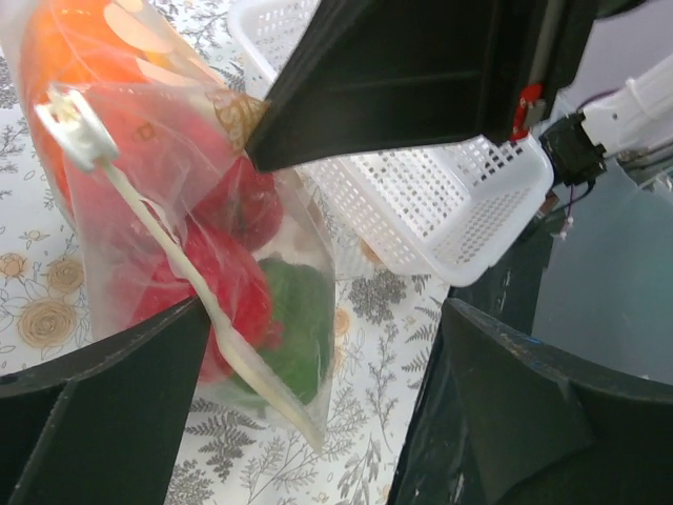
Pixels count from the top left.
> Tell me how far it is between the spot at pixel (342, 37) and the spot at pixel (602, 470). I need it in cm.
11.8 cm
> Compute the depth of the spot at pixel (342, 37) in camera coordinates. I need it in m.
0.119 m
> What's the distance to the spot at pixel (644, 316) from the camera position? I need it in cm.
65.1 cm
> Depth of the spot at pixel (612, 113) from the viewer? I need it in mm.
469 mm
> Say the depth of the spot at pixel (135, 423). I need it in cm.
9.2 cm
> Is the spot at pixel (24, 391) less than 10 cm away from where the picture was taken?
yes
